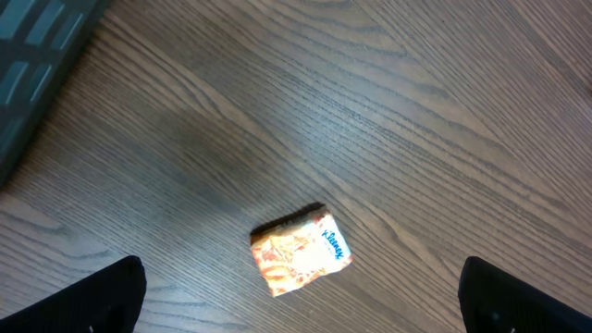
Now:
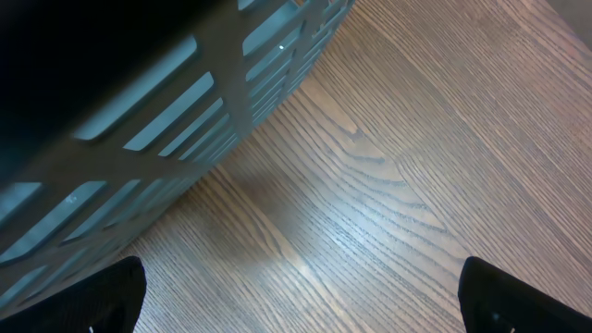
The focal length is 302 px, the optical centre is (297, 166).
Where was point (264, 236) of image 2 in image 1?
[196, 97]
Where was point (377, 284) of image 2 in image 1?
[336, 128]
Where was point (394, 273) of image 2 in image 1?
[353, 113]
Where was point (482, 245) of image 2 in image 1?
[449, 66]
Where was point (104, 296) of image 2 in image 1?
on the gripper
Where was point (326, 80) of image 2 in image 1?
out of view
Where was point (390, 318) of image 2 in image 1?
[355, 162]
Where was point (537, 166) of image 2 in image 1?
out of view
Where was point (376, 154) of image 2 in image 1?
out of view
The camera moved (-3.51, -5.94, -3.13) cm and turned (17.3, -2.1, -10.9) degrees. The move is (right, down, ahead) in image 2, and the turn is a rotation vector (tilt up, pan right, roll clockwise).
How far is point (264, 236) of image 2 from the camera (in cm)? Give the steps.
Match in image 1: (196, 97)
Lens distortion: small
With the camera's turn undone = (196, 97) rotated by (-17.3, 2.1, 10.9) degrees = (217, 173)
Parallax in y = 173 − 236 = -63 px
Pixels from centre = 173 − 166 = 7 px
Depth = (focal length × move down − pixels from centre × move ahead) / parallax = (302 × (-5.94) − 7 × (-3.13)) / (-63) = (-1793.88 − (-21.91)) / (-63) = -1771.97 / (-63) = 28.1 cm
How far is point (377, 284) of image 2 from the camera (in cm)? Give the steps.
Match in image 1: (336, 128)
Lens distortion: small
With the camera's turn undone = (336, 128) rotated by (-17.3, 2.1, 10.9) degrees = (346, 229)
Parallax in y = 229 − 284 = -55 px
Pixels from centre = 229 − 166 = 63 px
Depth = (focal length × move down − pixels from centre × move ahead) / parallax = (302 × (-5.94) − 63 × (-3.13)) / (-55) = (-1793.88 − (-197.19)) / (-55) = -1596.69 / (-55) = 29.0 cm
